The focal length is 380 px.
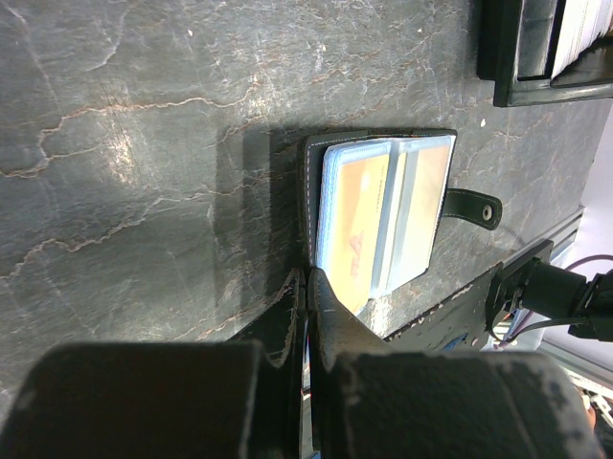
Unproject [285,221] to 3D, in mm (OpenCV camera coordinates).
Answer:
(-12, -4, 167)

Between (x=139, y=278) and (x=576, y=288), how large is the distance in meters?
0.467

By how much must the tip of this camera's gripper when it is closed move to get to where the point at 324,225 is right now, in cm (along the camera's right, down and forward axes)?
(0.7, -2.2, 1.2)

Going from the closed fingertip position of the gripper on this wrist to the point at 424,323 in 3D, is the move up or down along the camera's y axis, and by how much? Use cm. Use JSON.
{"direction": "down", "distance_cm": 5.9}

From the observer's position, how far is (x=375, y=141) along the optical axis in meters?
0.174

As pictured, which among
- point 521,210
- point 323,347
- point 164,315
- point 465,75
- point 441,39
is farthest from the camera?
point 521,210

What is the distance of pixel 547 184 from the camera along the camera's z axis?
0.455 metres

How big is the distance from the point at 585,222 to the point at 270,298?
28.60 inches

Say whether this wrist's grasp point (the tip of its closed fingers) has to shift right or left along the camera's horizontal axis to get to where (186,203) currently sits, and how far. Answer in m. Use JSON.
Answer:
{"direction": "left", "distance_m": 0.042}

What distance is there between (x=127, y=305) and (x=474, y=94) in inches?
9.67

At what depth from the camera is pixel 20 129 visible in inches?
3.69

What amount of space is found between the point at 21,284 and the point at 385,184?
0.150 m

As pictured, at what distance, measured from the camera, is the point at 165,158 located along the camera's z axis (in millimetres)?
121

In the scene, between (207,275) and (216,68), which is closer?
(216,68)

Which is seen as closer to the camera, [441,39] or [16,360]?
[16,360]

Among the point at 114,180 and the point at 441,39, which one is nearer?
the point at 114,180

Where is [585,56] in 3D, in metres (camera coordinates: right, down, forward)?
(0.174, -0.111, 0.236)

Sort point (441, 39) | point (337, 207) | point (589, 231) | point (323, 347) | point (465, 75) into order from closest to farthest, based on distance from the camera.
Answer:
point (323, 347), point (337, 207), point (441, 39), point (465, 75), point (589, 231)

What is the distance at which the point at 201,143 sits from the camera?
129 millimetres

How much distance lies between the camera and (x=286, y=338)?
0.270ft

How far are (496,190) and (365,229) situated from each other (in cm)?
21.0

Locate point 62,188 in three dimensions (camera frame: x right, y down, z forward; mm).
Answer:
(-70, -12, 104)

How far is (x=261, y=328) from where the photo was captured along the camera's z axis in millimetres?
88

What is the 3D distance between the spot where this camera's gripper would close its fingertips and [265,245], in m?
0.027

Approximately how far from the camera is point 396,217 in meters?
0.207

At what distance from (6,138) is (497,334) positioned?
1.709ft

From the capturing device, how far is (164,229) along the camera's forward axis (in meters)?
0.129
